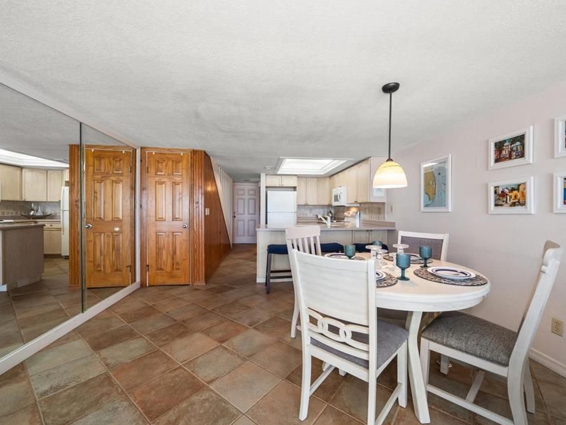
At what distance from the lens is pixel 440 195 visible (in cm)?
276

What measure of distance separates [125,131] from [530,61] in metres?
3.88

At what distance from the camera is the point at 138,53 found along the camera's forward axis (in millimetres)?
1505

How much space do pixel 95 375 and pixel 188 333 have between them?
689 millimetres

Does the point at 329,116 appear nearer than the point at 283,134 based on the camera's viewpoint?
Yes

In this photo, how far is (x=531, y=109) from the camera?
5.99 ft

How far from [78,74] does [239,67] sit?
1.20m

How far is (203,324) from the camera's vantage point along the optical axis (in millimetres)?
2372

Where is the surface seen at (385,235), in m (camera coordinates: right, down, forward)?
(1.83, 0.42, 3.90)

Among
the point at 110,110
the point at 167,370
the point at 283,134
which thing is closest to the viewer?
the point at 167,370

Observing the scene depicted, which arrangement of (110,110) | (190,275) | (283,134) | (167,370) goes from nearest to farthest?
(167,370)
(110,110)
(283,134)
(190,275)

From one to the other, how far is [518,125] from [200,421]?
130 inches

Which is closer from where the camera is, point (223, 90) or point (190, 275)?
point (223, 90)

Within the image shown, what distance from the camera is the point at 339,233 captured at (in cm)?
389

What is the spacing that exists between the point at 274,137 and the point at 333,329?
247 centimetres

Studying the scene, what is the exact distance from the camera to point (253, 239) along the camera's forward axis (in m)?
7.85

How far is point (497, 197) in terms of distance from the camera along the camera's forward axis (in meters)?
2.09

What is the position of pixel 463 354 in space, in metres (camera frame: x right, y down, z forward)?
(1.00, 0.78, 1.18)

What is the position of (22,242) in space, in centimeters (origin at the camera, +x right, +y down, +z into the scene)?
(-293, 34, 274)

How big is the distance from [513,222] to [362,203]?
9.43 feet

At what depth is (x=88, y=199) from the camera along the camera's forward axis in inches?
123

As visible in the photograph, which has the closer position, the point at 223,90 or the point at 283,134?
the point at 223,90

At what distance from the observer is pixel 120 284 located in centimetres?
335
